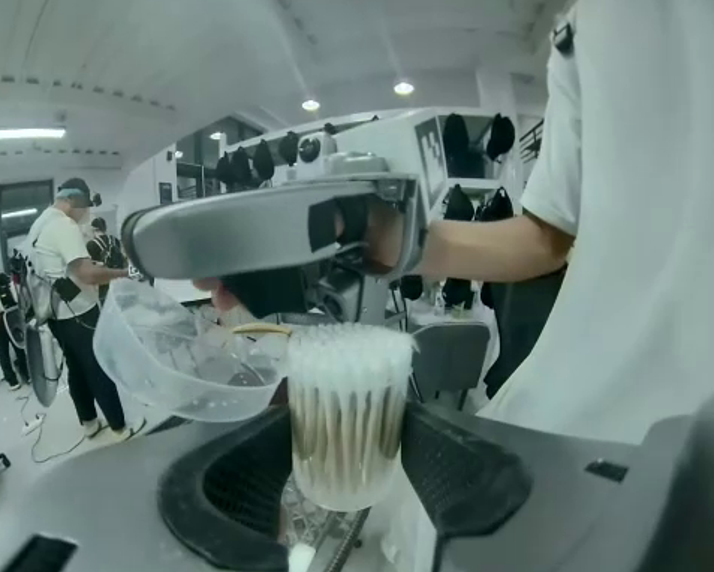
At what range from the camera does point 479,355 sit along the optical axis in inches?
36.44

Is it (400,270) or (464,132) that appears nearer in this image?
(400,270)

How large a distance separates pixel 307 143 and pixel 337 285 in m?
0.11

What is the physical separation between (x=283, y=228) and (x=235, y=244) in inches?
0.67

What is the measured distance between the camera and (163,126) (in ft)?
6.69

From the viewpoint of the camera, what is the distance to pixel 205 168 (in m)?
4.68

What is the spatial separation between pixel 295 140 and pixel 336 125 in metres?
0.27

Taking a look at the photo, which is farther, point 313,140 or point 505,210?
point 505,210

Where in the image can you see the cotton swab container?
[348,382]

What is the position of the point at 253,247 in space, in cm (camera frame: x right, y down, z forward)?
(-3.3, -1.3, 6.9)

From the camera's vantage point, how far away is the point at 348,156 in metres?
0.13

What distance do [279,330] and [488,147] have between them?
4.968ft

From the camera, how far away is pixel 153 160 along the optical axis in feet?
10.08

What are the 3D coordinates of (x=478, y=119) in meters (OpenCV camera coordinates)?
(0.694, -0.950, 1.052)

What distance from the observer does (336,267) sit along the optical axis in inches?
6.00

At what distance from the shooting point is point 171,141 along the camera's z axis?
235.8 cm

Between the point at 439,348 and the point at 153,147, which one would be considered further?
the point at 153,147

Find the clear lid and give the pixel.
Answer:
(172, 360)

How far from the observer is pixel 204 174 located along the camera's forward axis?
4.66m
